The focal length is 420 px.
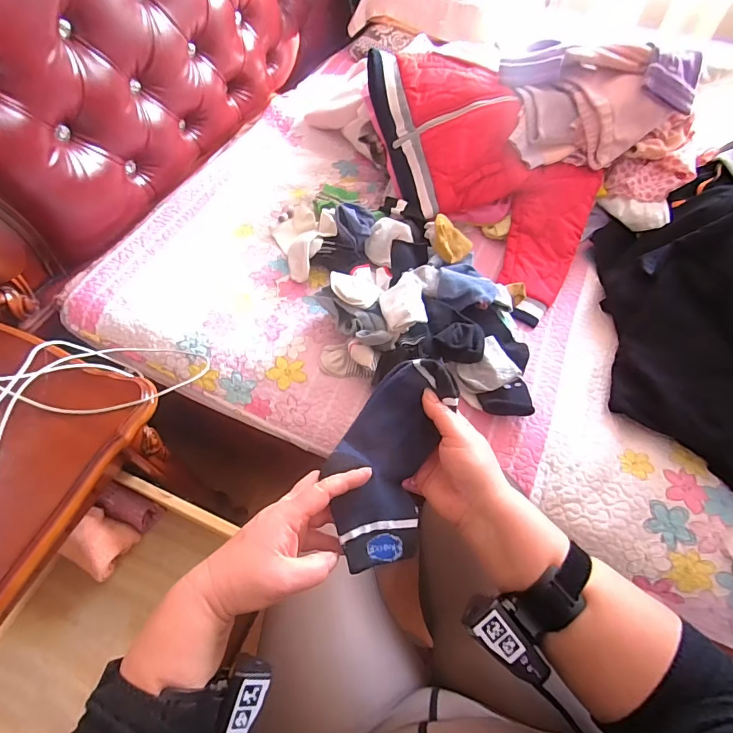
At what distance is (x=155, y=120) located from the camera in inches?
30.78

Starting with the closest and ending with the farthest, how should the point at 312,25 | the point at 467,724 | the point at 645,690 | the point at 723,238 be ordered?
the point at 645,690
the point at 467,724
the point at 723,238
the point at 312,25

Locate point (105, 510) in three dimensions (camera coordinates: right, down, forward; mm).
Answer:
(-382, 210, 612)

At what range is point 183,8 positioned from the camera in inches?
29.86

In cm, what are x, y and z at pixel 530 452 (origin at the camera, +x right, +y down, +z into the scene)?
(23.8, 12.5, 60.8)

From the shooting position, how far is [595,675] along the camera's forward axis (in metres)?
0.308

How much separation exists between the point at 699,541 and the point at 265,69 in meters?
1.245

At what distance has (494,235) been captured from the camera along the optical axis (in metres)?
0.810

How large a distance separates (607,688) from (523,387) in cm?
38.3

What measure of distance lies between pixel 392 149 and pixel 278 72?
506mm

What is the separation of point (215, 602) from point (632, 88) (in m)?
0.905

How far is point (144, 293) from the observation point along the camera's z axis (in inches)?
27.93

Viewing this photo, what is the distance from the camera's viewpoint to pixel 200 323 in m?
0.692

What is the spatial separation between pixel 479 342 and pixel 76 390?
0.565m

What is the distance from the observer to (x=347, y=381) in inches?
25.64

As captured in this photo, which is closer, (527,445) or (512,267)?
(527,445)

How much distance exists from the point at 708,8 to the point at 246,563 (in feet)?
6.766

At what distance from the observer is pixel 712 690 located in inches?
11.17

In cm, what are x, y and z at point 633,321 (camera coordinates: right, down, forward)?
(43.1, -7.2, 67.5)

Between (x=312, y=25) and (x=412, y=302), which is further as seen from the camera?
(x=312, y=25)

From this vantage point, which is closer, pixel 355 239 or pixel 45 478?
pixel 45 478

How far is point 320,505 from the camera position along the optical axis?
34.4 cm

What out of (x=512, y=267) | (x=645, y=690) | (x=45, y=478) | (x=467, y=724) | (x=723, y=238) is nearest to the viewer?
(x=645, y=690)
